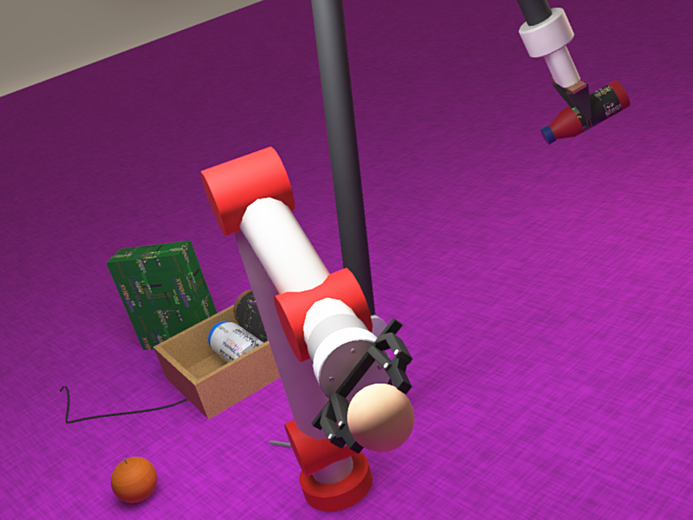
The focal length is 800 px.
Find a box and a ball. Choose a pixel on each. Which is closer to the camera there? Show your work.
Box: pixel (161, 289), depth ≈ 160.1 cm
Ball: pixel (380, 418), depth ≈ 65.6 cm
Depths: 65.6 < 160.1
Closer to the camera: ball
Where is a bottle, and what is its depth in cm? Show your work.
Position in the image: (599, 112)
Edge pixels: (543, 137), (625, 91)
Span in the image = √((625 − 543)² + (137 − 91)²) = 94 px
Physical span ≈ 14.5 cm
Depth = focal length × physical span ÷ span in the image = 800 × 14.5 ÷ 94 = 123.4 cm
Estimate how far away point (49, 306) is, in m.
2.024
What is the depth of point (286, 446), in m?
1.282
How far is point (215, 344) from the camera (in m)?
1.530
